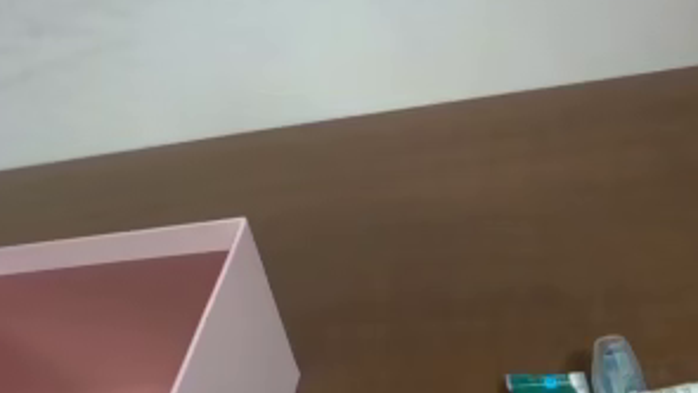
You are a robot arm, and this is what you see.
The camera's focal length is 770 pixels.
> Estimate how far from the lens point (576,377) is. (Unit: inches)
It's roughly 12.7 in from the lens.
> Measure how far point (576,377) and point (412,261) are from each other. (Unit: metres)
Somewhere around 0.141 m.
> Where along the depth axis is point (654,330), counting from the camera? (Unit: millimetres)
Estimated at 350 mm.
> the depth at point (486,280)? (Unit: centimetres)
Around 41.1 cm.
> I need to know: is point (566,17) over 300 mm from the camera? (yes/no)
yes
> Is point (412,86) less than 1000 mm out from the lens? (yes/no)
yes
